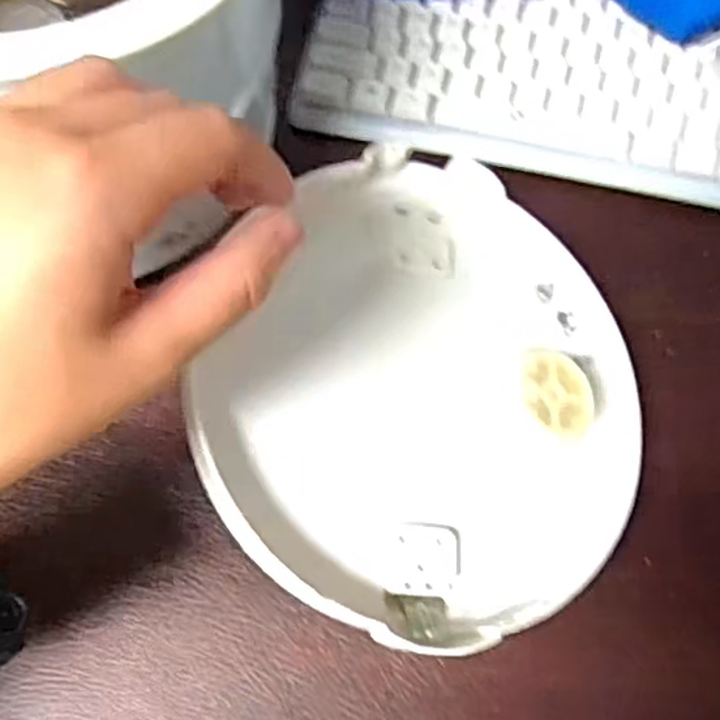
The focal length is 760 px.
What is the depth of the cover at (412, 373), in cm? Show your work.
Edges: (400, 151), (400, 649)
Physical size: about 22.2 cm
Size in pixels = 649 - 151 = 498 px
Depth = focal length * physical size / size in pixels = 760 * 22.2 / 498 = 33.9 cm
